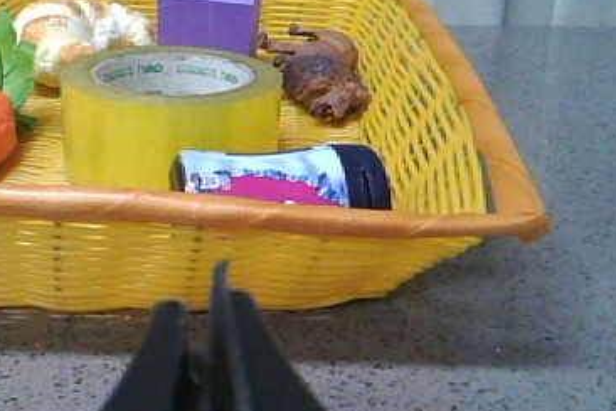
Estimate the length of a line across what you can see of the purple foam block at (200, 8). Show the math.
Real size: about 6.2 cm
Edges: (159, 5), (260, 14)
Size in pixels = sqrt((260 - 159)^2 + (14 - 5)^2) = 101 px
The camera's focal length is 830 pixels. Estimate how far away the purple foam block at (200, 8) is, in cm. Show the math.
Depth = focal length * real size / size in pixels = 830 * 6.2 / 101 = 51.0 cm
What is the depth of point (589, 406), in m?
0.26
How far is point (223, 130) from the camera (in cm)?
36.9
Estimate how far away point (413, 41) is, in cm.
44.1
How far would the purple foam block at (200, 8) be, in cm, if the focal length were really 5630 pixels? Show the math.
Depth = focal length * real size / size in pixels = 5630 * 6.2 / 101 = 345.6 cm
